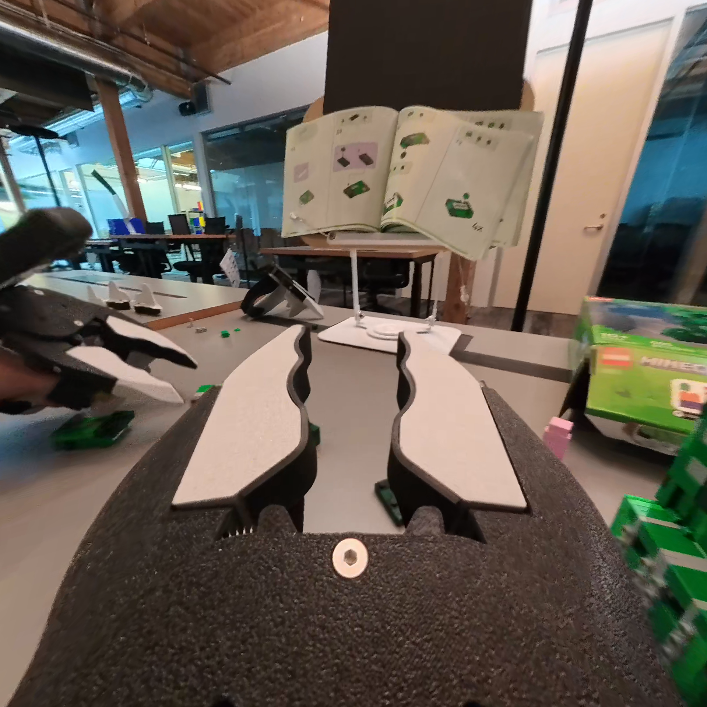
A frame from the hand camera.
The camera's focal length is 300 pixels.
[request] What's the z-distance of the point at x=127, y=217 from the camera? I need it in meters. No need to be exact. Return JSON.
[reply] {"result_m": 3.1}
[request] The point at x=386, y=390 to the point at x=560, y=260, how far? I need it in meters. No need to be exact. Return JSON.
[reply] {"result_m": 3.7}
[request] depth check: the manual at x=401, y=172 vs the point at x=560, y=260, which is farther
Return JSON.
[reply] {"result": "point at x=560, y=260"}
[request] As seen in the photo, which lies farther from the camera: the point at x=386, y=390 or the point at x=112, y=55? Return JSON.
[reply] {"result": "point at x=112, y=55"}
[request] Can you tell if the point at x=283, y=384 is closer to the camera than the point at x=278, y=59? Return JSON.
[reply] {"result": true}
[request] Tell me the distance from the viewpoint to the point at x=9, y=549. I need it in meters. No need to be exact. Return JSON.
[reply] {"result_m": 0.2}
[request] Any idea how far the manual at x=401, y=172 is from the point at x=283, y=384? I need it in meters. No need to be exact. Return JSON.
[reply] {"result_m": 0.4}
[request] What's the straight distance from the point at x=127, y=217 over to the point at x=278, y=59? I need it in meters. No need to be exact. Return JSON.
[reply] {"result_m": 2.9}
